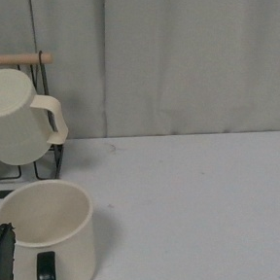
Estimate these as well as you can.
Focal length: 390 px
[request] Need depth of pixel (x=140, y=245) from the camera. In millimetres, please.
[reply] ~441 mm
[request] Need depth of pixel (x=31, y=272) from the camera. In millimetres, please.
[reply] ~335 mm
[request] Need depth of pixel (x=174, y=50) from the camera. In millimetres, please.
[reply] ~553 mm
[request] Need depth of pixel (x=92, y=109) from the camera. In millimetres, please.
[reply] ~605 mm
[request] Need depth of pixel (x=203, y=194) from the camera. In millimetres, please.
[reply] ~522 mm
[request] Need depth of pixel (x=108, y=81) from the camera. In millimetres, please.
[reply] ~573 mm
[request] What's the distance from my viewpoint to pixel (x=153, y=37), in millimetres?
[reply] ~533 mm
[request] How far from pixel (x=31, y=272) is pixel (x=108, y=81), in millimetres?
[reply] ~316 mm
